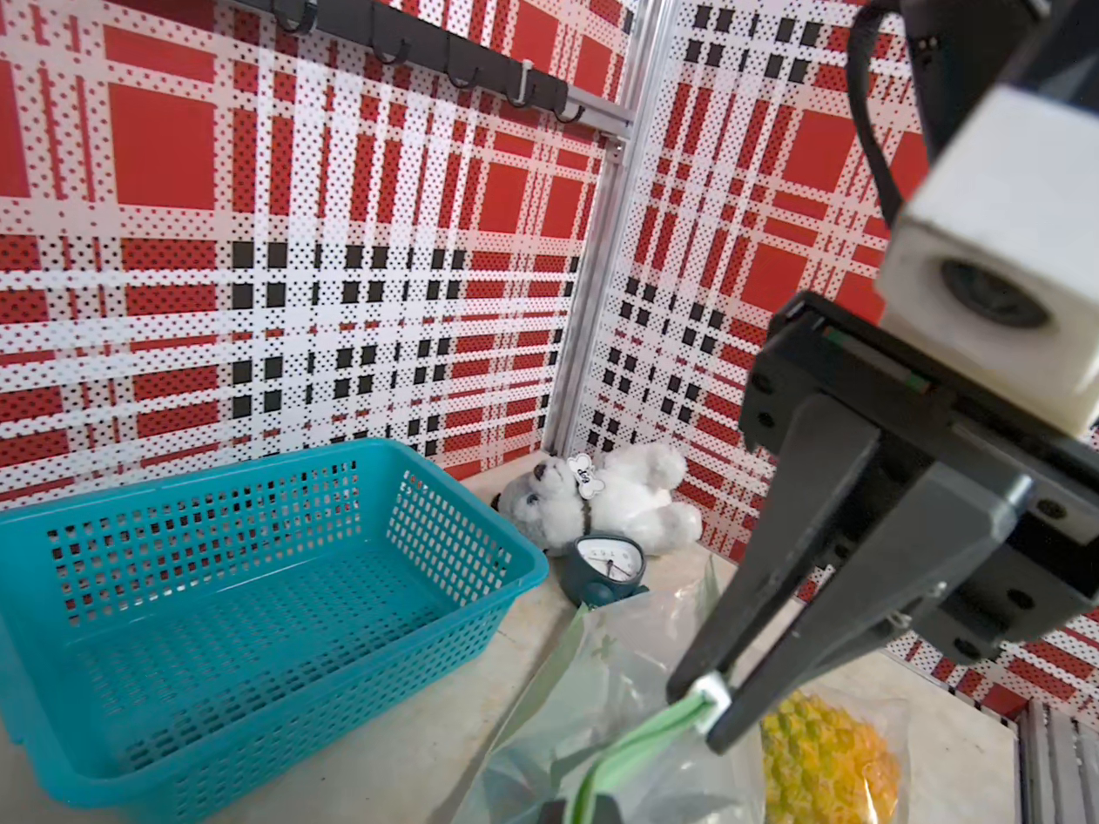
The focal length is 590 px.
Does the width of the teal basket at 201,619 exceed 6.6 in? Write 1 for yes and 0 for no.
1

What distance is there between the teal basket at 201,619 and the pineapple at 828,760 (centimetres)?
Around 52.2 cm

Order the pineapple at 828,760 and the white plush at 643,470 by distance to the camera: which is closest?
The pineapple

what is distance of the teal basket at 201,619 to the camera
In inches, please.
Around 20.1 in

